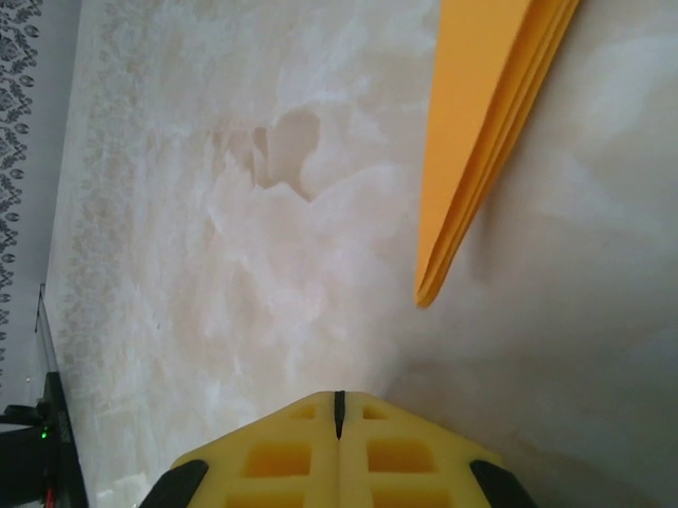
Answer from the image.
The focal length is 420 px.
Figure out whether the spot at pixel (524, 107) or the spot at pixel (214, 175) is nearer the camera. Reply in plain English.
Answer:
Of the spot at pixel (214, 175) and the spot at pixel (524, 107), nearest the camera position is the spot at pixel (524, 107).
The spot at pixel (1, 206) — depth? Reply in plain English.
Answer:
In camera coordinates, the spot at pixel (1, 206) has a depth of 543 mm.
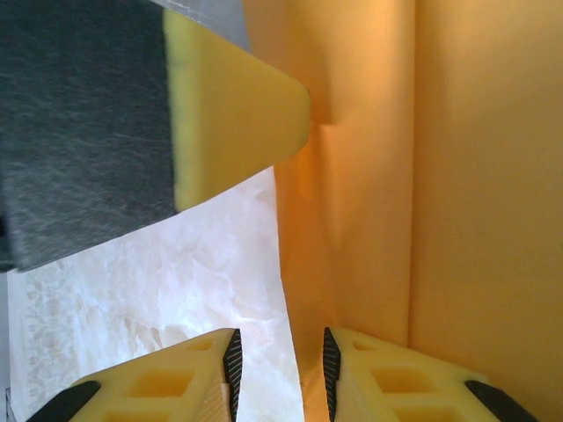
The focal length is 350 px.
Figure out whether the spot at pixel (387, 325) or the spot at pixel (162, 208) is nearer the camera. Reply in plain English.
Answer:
Of the spot at pixel (162, 208) and the spot at pixel (387, 325), nearest the camera position is the spot at pixel (162, 208).
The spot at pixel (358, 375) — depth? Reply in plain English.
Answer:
In camera coordinates, the spot at pixel (358, 375) has a depth of 66 mm.
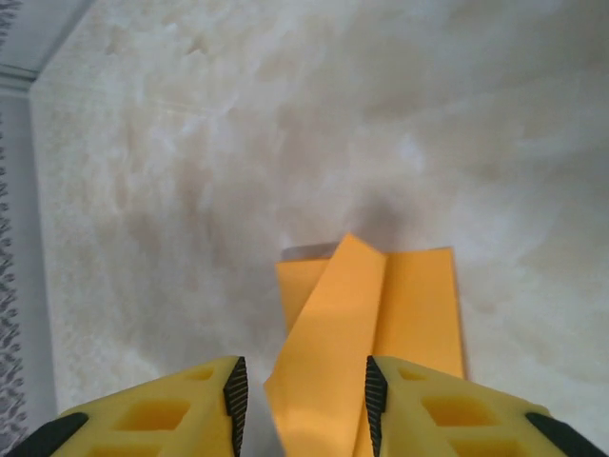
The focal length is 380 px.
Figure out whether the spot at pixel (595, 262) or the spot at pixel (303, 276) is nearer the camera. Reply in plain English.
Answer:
Of the spot at pixel (303, 276) and the spot at pixel (595, 262), nearest the camera position is the spot at pixel (595, 262).
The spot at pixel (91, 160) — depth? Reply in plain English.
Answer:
In camera coordinates, the spot at pixel (91, 160) has a depth of 423 mm.
